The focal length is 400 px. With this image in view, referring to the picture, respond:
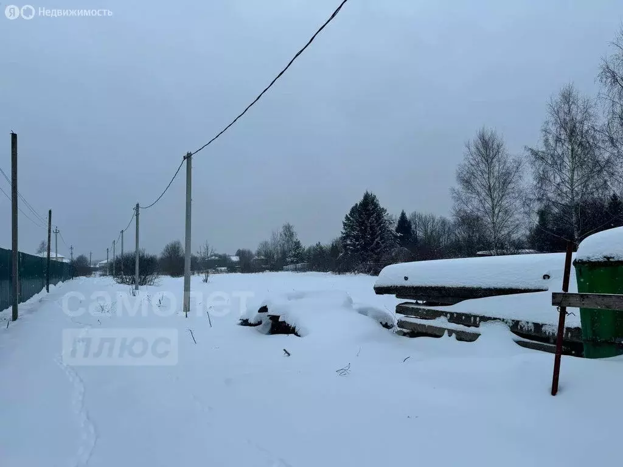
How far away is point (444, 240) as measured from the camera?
147 feet

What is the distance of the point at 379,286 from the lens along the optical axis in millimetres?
5801

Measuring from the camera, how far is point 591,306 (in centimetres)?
285

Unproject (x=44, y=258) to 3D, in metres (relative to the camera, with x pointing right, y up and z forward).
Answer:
(-14.86, -1.40, 22.30)

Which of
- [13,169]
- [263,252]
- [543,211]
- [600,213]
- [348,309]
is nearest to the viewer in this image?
[348,309]

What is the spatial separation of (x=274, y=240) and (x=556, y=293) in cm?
7000

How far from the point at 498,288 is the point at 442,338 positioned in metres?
0.86

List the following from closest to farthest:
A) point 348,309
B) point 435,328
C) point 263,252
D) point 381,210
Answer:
point 435,328 < point 348,309 < point 381,210 < point 263,252

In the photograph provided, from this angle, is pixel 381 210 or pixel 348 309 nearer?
pixel 348 309

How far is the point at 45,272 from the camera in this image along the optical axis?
73.9 ft

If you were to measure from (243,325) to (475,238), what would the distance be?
17791 mm

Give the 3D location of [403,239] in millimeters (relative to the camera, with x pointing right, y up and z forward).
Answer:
(11755, -820, 51500)

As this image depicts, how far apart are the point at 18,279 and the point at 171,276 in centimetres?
2868

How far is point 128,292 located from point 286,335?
1633 cm

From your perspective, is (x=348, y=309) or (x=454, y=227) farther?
(x=454, y=227)

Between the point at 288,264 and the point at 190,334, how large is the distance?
4638cm

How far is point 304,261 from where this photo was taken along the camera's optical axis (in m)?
53.3

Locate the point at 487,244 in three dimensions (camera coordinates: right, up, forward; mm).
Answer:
(9282, -561, 21141)

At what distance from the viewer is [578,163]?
52.5 ft

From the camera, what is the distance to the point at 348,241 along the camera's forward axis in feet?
124

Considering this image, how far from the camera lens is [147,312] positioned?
1095 centimetres

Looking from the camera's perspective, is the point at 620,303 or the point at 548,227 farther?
the point at 548,227

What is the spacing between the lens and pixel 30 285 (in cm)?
1630
